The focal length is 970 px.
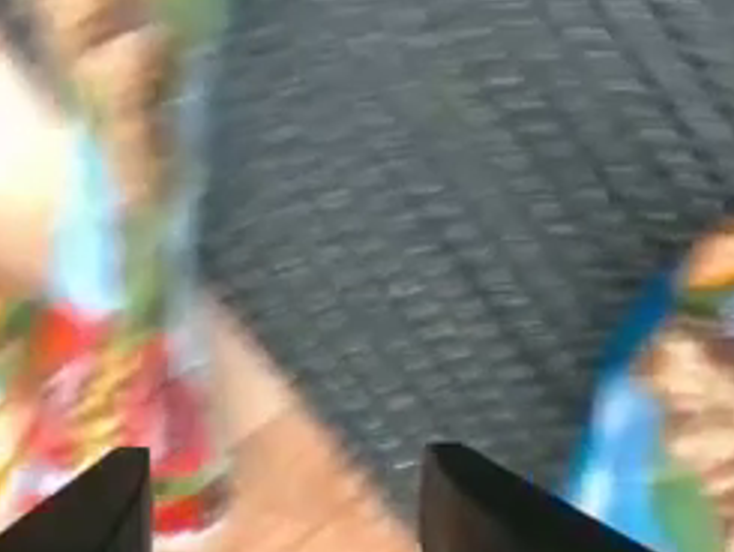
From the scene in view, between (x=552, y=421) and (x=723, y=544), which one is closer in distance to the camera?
(x=723, y=544)

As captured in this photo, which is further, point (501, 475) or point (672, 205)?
point (672, 205)

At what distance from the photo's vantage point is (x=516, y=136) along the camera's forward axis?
0.608ft

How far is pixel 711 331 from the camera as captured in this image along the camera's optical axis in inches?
6.90

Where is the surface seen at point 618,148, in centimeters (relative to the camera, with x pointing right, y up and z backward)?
(4.4, 2.3, -18.6)

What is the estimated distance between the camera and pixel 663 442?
0.582 feet

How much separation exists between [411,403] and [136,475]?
4.51 inches

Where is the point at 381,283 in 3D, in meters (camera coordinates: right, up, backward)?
(0.002, -0.002, -0.194)

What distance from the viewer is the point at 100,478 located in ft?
0.299

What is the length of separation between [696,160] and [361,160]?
0.196 feet

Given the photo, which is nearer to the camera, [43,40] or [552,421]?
[43,40]

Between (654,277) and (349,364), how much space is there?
6.0 centimetres

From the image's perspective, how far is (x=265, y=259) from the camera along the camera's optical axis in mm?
192

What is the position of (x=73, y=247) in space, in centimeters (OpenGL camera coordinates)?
(-5.4, 0.5, -17.2)

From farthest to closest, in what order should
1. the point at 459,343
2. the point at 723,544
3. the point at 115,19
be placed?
the point at 459,343 > the point at 723,544 > the point at 115,19

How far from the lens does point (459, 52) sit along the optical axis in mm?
180

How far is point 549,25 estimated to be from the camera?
17.9 centimetres

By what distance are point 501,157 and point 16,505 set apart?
117mm

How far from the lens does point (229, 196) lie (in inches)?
7.40

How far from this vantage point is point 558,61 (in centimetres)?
18.1

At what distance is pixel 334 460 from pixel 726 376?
78 millimetres

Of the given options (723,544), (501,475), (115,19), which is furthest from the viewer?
(723,544)

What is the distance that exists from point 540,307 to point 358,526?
62 millimetres
